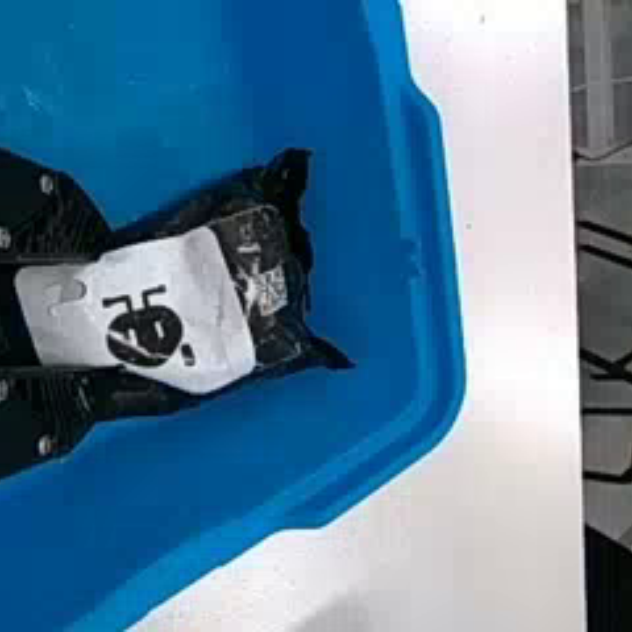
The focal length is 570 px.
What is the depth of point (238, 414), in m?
0.22
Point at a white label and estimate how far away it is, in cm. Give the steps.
Location: (138, 309)
Opposite edges: (35, 349), (238, 302)
Span in the image = sqrt((238 - 35)**2 + (349 - 302)**2) = 208 px
Actual span ~ 6.4 cm
Depth = focal length * actual span / span in the image = 570 * 6.4 / 208 = 17.5 cm
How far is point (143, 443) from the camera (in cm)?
21.7
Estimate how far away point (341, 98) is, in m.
0.19
